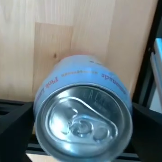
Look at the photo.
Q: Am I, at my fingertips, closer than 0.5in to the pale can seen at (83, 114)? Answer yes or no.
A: No
